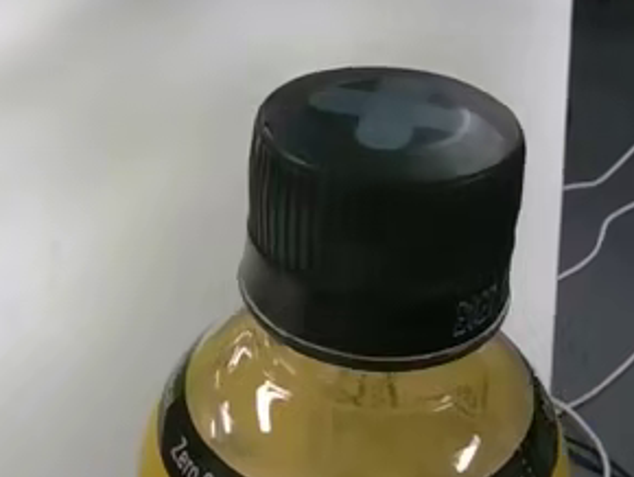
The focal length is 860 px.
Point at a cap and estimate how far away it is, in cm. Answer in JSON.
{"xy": [361, 215], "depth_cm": 8.4}
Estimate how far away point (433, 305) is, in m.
0.09
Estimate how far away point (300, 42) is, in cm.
66.2
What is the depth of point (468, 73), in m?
0.64
